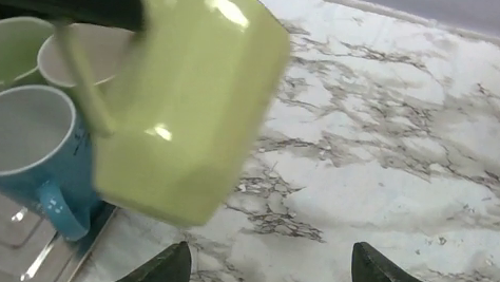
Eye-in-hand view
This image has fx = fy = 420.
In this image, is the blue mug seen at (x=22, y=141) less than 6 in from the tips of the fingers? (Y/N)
N

